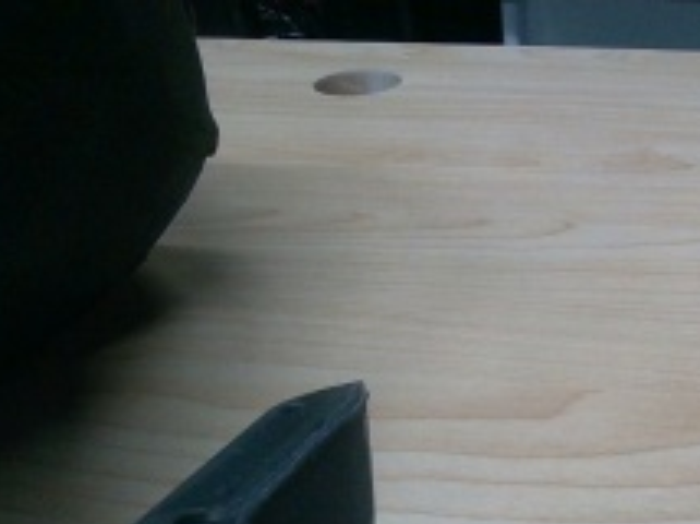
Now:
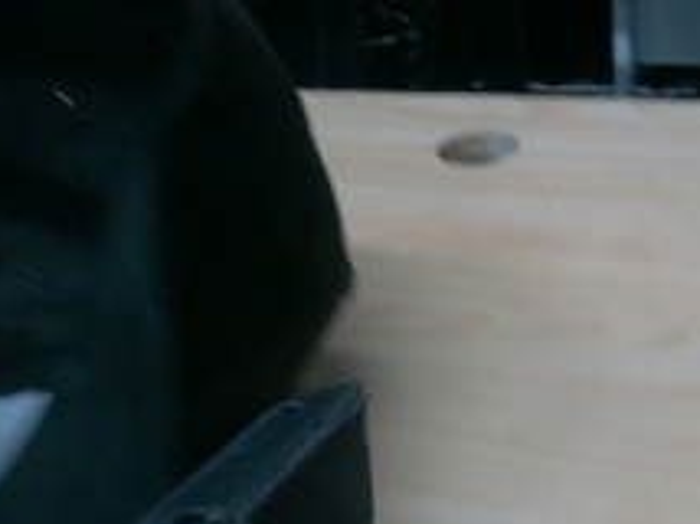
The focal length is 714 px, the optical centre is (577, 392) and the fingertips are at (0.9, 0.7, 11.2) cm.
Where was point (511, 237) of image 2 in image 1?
[393, 151]
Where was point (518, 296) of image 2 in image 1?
[400, 198]
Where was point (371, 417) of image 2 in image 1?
[237, 303]
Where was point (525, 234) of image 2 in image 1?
[406, 149]
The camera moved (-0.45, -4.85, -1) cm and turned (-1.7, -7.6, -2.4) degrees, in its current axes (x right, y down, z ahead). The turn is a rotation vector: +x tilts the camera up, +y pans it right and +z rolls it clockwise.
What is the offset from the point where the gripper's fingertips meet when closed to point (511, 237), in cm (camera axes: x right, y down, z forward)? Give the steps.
Match in image 1: (393, 151)
Lens distortion: small
Without the rotation = (393, 151) rotated by (1.7, 7.6, 2.4) degrees = (500, 128)
Parallax in y = 128 − 237 = -109 px
Pixels from centre = 128 − 392 = -264 px
Depth = (focal length × move down − pixels from centre × move ahead) ÷ parallax = (714 × (-4.85) − (-264) × (-1)) ÷ (-109) = (-3462.9 − 264) ÷ (-109) = -3726.9 ÷ (-109) = 34.2 cm
Right of the camera = (x − centre x) × depth ÷ focal length = (511 − 577) × 34.2 ÷ 714 = -3.2 cm
Down from the camera = (y − centre y) × depth ÷ focal length = (237 − 392) × 34.2 ÷ 714 = -7.4 cm
Offset = (right, down, depth) − fingertips = (-3.2, -7.4, 34.2) − (0.9, 0.7, 11.2) = (-4.1, -8.1, 23.0) cm
If I closed now, would that point be between the fingertips? no
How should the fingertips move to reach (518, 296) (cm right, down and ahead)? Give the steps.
Match in image 1: (400, 198)
Lens distortion: small
Without the rotation = (400, 198) rotated by (1.7, 7.6, 2.4) degrees = (505, 175)
Parallax in y = 175 − 296 = -121 px
Pixels from centre = 175 − 392 = -217 px
Depth = (focal length × move down − pixels from centre × move ahead) ÷ parallax = (714 × (-4.85) − (-217) × (-1)) ÷ (-121) = (-3462.9 − 217) ÷ (-121) = -3679.9 ÷ (-121) = 30.4 cm
Right of the camera = (x − centre x) × depth ÷ focal length = (518 − 577) × 30.4 ÷ 714 = -2.5 cm
Down from the camera = (y − centre y) × depth ÷ focal length = (296 − 392) × 30.4 ÷ 714 = -4.1 cm
Offset = (right, down, depth) − fingertips = (-2.5, -4.1, 30.4) − (0.9, 0.7, 11.2) = (-3.4, -4.8, 19.2) cm
If I closed now, would that point be between the fingertips? no
